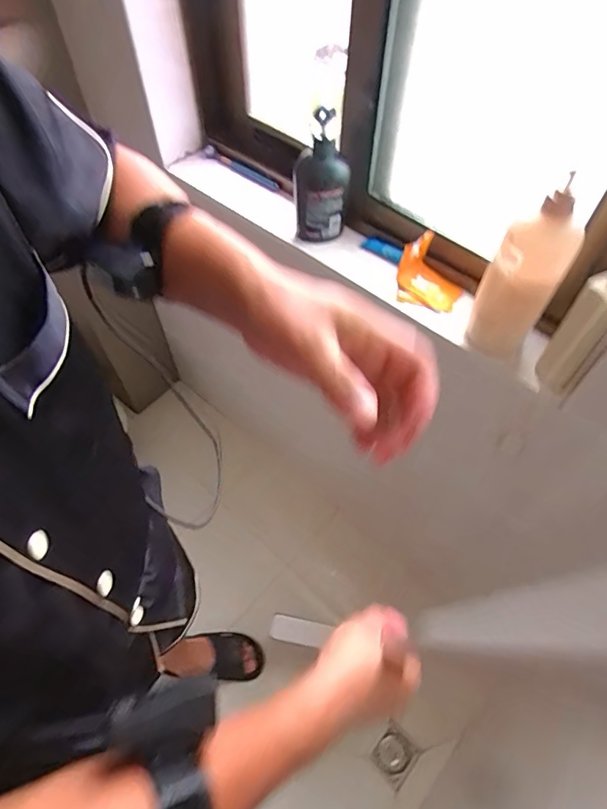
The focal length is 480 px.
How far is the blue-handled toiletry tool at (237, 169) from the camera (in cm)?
90.6
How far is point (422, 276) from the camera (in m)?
0.73
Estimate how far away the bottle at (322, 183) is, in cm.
72.8
